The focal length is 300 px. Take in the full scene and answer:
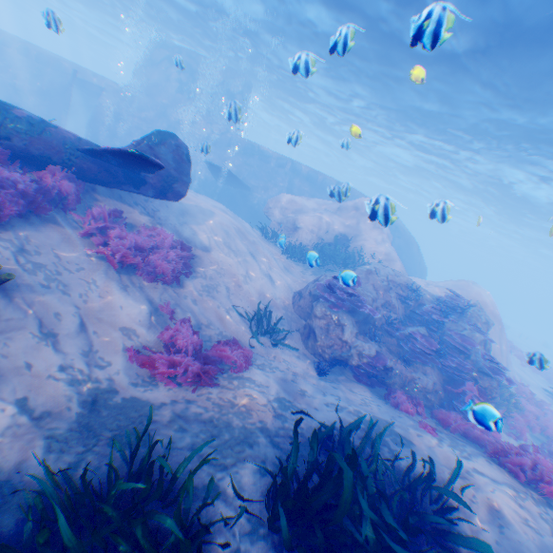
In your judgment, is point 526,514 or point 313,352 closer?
point 526,514

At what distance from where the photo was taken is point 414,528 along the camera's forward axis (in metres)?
4.06

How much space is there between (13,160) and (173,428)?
6.69m

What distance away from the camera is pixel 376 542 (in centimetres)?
391

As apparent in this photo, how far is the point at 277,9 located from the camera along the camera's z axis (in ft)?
52.9

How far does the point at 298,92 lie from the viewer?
27978 millimetres

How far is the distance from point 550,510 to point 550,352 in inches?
1928

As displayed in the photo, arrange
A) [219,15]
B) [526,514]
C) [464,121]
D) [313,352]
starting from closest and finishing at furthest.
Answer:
1. [526,514]
2. [313,352]
3. [464,121]
4. [219,15]

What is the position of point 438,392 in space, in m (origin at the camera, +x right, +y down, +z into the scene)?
(5.28, 3.79, 10.07)

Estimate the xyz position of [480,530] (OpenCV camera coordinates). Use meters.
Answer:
(3.14, 3.92, 4.83)

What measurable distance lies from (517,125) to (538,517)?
18.8 meters

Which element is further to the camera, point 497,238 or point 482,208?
point 497,238

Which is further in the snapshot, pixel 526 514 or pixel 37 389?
pixel 526 514

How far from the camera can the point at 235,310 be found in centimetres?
964

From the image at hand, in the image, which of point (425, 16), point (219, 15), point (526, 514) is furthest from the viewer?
point (219, 15)

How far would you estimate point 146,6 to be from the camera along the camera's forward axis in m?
24.4

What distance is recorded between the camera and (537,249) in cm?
4866

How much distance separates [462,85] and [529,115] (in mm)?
3681

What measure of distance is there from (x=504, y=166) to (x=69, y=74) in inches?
1297

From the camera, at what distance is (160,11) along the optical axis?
79.8 feet

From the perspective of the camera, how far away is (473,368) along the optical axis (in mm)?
10245

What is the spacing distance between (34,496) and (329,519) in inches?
138

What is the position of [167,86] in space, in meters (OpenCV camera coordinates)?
(-8.91, -15.53, 24.39)
